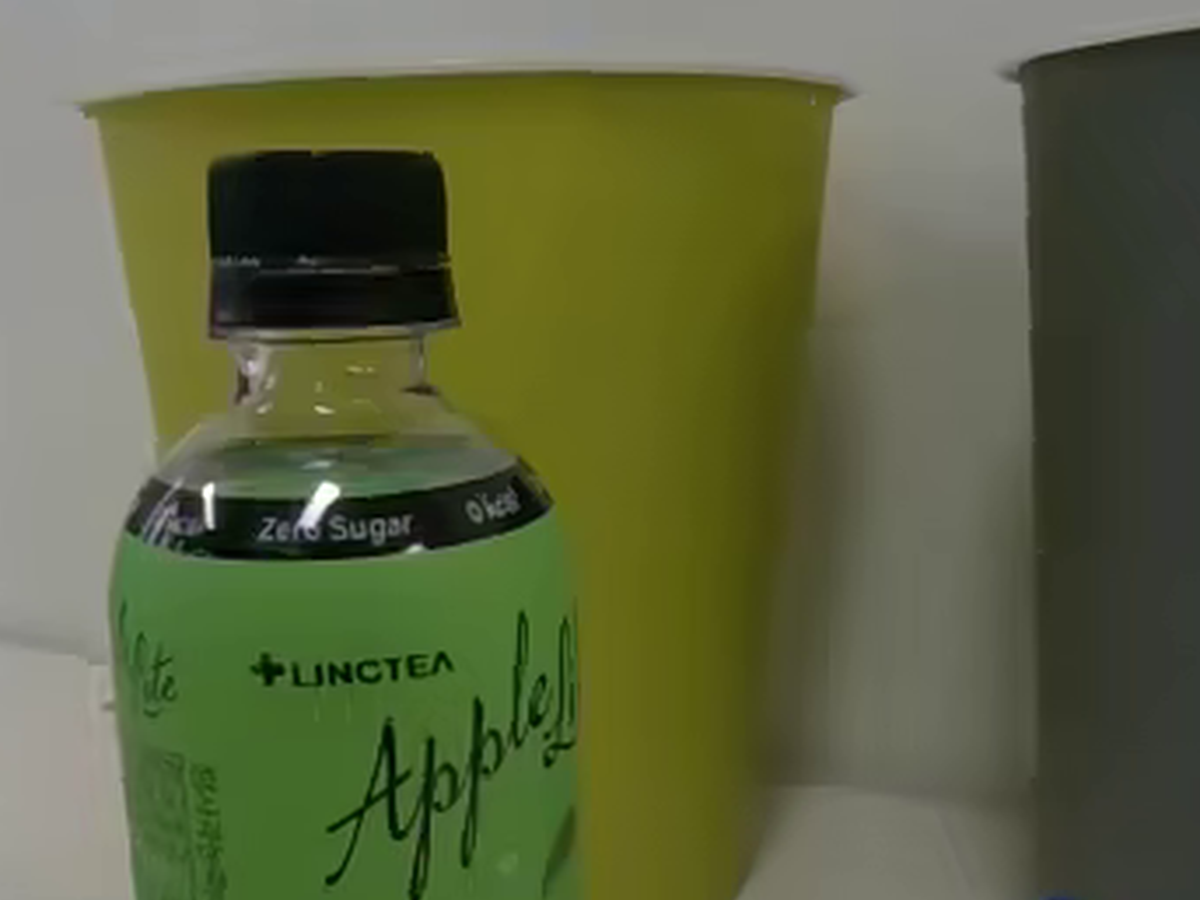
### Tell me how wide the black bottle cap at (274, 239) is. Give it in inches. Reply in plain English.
My estimate is 0.8 in.

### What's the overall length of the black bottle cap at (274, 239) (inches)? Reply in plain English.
Roughly 1.1 in at its longest.

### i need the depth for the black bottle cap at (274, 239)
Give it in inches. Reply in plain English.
6.4 in.

